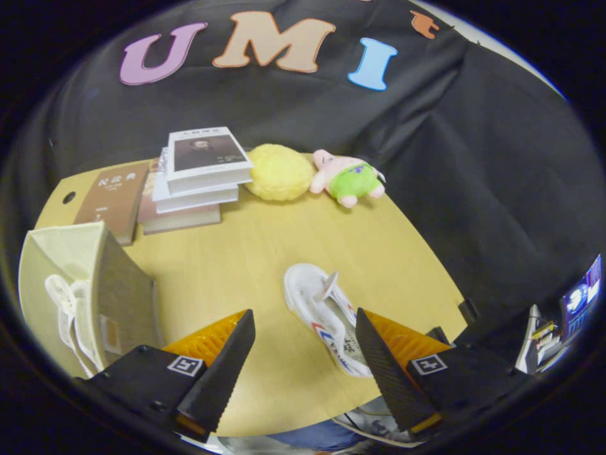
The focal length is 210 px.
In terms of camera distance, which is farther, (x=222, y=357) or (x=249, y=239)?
(x=249, y=239)

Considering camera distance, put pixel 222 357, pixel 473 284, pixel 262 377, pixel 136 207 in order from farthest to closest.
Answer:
pixel 473 284 > pixel 136 207 > pixel 262 377 > pixel 222 357

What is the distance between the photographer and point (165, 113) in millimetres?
503

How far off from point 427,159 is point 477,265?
0.651m

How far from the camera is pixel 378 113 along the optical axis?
730 mm

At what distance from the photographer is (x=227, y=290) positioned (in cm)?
31.5

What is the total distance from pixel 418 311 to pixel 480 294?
67.3 centimetres

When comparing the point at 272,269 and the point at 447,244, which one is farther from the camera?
the point at 447,244

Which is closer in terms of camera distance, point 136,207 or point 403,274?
point 136,207

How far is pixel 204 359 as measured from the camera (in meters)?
0.071

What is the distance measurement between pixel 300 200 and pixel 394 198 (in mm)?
835

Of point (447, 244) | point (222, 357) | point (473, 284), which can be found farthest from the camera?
point (447, 244)

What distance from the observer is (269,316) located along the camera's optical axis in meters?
0.302

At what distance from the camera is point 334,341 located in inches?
9.40

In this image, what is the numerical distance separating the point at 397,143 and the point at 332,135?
35.5 centimetres

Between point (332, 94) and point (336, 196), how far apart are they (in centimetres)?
49.8

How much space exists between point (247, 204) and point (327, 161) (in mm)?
300

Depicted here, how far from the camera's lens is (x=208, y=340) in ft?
0.299

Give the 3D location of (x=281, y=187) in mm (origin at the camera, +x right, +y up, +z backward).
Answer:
(-47, 100, -451)

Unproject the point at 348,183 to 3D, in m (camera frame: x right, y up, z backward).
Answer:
(0.114, 0.127, -0.506)

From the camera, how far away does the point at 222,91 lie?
524 mm

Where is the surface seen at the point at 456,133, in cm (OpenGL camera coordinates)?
(71.7, 52.3, -68.9)

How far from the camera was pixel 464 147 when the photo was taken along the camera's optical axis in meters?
0.677
